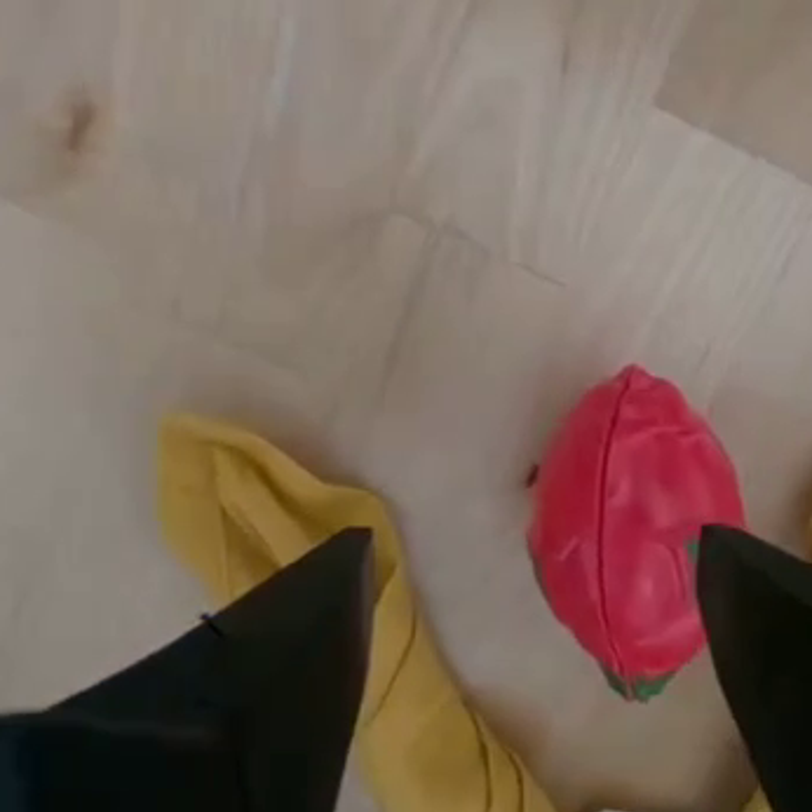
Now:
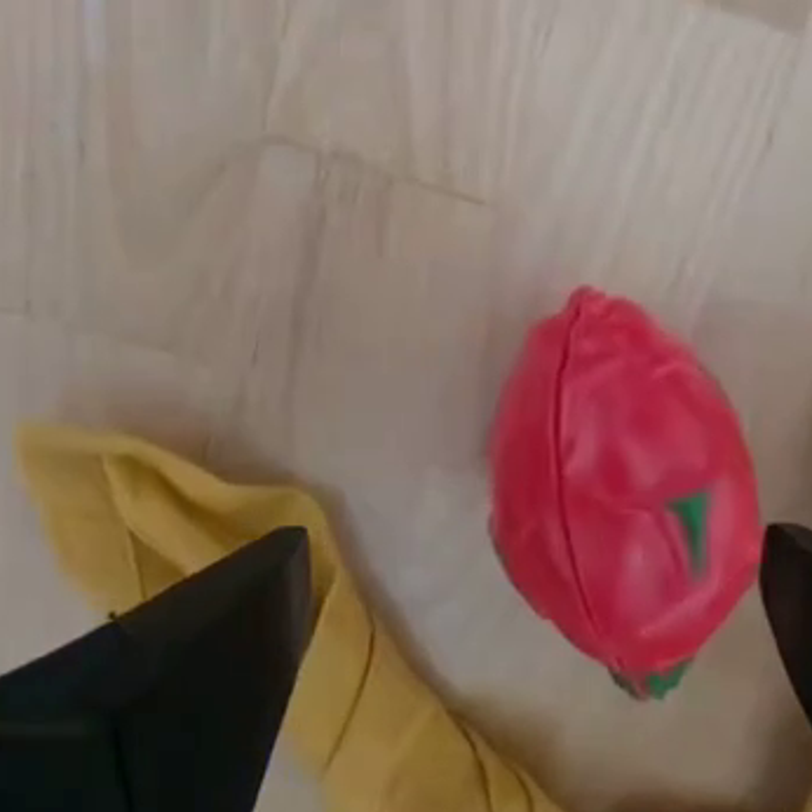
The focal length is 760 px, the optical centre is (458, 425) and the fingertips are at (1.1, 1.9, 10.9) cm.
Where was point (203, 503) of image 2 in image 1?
[294, 495]
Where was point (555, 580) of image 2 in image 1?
[581, 593]
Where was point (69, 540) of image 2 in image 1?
[172, 510]
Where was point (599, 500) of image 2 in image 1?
[627, 535]
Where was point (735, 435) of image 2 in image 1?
[736, 497]
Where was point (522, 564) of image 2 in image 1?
[554, 576]
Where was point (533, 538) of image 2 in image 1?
[570, 557]
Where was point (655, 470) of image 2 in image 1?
[674, 517]
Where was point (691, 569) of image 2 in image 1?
[688, 596]
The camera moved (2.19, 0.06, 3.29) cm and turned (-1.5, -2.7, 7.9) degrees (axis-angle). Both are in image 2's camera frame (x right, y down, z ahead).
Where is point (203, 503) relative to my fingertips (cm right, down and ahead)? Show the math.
Same point in image 1: (294, 495)
Lens distortion: small
Without the rotation = (294, 495) rotated by (1.5, 2.7, -7.9) degrees = (341, 494)
Shift in x = 341 − 203 = 138 px
Pixels from centre = 341 − 458 = -117 px
Depth = (focal length × move right − pixels from centre × move ahead) ÷ shift = (760 × 2.19 − (-117) × 3.29) ÷ 138 = (1664.4 − (-384.93)) ÷ 138 = 2049.33 ÷ 138 = 14.9 cm
Right of the camera = (x − centre x) × depth ÷ focal length = (203 − 458) × 14.9 ÷ 760 = -5.0 cm
Down from the camera = (y − centre y) × depth ÷ focal length = (503 − 425) × 14.9 ÷ 760 = 1.5 cm
Offset = (right, down, depth) − fingertips = (-5.0, 1.5, 14.9) − (1.1, 1.9, 10.9) = (-6.1, -0.4, 4.0) cm
If I closed now, would that point be between the fingertips? no
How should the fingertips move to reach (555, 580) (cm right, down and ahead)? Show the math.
Same point in image 1: (581, 593)
Lens distortion: small
Without the rotation = (581, 593) rotated by (1.5, 2.7, -7.9) degrees = (638, 553)
Shift in x = 638 − 555 = 83 px
Pixels from centre = 638 − 458 = 180 px
Depth = (focal length × move right − pixels from centre × move ahead) ÷ shift = (760 × 2.19 − 180 × 3.29) ÷ 83 = (1664.4 − 592.2) ÷ 83 = 1072.2 ÷ 83 = 12.9 cm
Right of the camera = (x − centre x) × depth ÷ focal length = (555 − 458) × 12.9 ÷ 760 = 1.6 cm
Down from the camera = (y − centre y) × depth ÷ focal length = (580 − 425) × 12.9 ÷ 760 = 2.6 cm
Offset = (right, down, depth) − fingertips = (1.6, 2.6, 12.9) − (1.1, 1.9, 10.9) = (0.5, 0.7, 2.0) cm
If I closed now, would that point be between the fingertips? no
